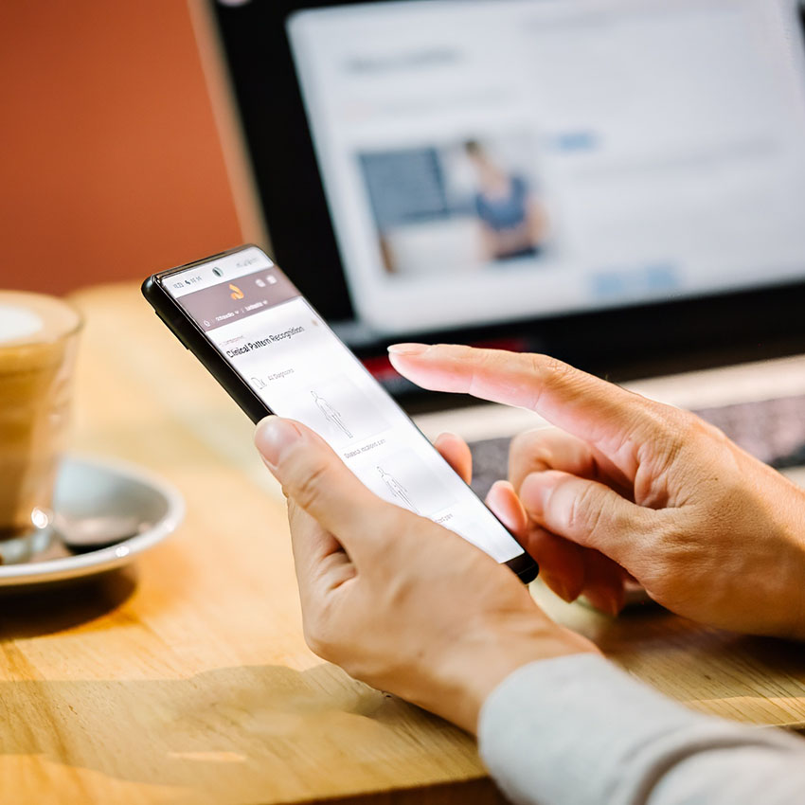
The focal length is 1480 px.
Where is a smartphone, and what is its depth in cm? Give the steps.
Pixel: (315, 387)
Endpoints: (173, 268), (534, 575)
Size in the image = √((534 - 173)² + (575 - 268)²) = 474 px
Real size ≈ 14.3 cm
Depth = focal length · real size / size in the image = 1480 · 14.3 / 474 = 44.6 cm
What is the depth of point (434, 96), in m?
0.599
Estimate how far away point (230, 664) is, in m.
0.442
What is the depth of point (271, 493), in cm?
57.4
